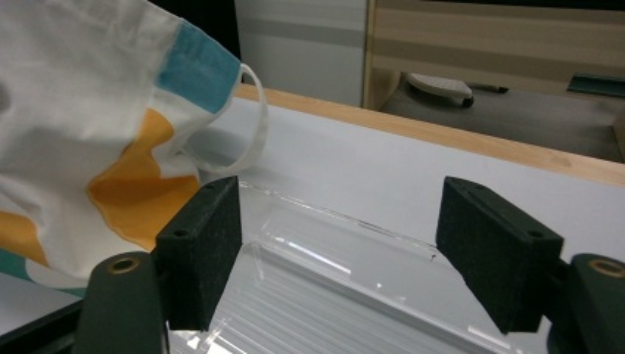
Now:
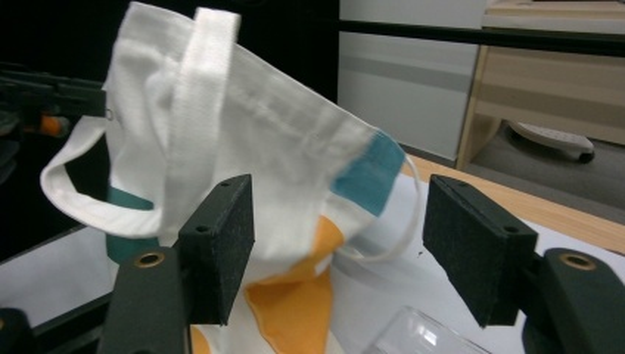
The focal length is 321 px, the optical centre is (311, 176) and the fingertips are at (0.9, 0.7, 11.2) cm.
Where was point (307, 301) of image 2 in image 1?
[165, 206]
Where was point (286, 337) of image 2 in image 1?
[137, 228]
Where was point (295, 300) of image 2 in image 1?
[152, 205]
